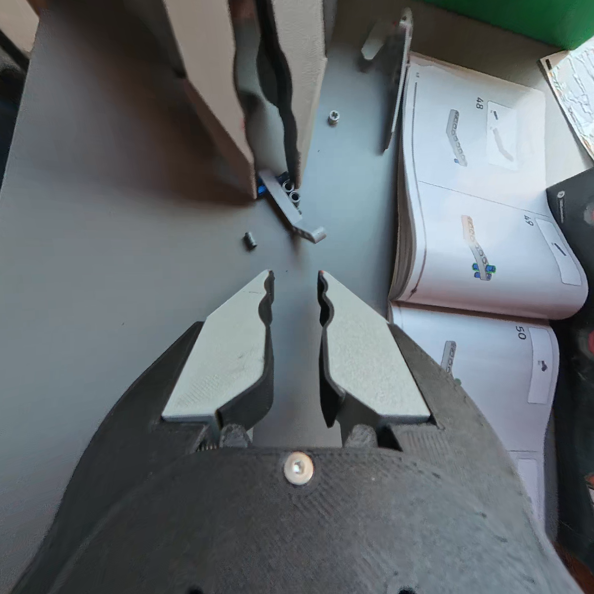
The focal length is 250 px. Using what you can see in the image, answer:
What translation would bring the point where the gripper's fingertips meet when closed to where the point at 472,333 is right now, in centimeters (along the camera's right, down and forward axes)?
(12.0, 3.9, 1.7)

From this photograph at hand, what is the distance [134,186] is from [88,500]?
0.160 meters

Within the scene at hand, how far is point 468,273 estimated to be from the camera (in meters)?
0.153

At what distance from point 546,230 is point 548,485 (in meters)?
0.183

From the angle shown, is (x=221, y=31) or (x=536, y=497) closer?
(x=221, y=31)

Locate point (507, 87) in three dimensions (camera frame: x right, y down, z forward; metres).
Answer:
(0.172, -0.171, 0.204)

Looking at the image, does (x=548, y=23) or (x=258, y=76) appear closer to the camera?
(x=258, y=76)

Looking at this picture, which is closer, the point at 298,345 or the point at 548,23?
the point at 298,345

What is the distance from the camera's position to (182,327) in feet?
0.489

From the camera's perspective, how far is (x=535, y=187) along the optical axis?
19.7 cm

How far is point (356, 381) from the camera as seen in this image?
7.2 centimetres

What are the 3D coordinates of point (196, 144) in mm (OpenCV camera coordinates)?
(-64, -99, 161)

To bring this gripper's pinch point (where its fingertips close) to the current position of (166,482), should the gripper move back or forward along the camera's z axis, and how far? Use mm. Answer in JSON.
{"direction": "back", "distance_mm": 105}

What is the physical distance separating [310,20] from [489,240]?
0.156 m

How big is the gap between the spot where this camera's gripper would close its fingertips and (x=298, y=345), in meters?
0.046

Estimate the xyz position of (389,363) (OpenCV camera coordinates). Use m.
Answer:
(0.029, 0.021, 0.078)

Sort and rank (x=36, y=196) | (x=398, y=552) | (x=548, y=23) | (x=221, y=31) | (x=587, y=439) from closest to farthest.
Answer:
1. (x=398, y=552)
2. (x=221, y=31)
3. (x=36, y=196)
4. (x=587, y=439)
5. (x=548, y=23)

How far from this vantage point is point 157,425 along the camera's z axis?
0.201 feet

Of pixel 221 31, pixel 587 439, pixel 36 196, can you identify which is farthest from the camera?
pixel 587 439

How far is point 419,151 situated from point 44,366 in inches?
10.54

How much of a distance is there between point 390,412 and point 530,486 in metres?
0.207

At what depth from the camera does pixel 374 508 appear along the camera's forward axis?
45 mm

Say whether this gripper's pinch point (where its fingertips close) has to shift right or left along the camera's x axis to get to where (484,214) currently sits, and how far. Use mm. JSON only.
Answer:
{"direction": "right", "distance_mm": 129}

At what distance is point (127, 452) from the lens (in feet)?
0.183

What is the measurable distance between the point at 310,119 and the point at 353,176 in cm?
5.3

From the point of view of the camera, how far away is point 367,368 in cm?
7.6

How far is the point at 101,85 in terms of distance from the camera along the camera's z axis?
0.154 meters
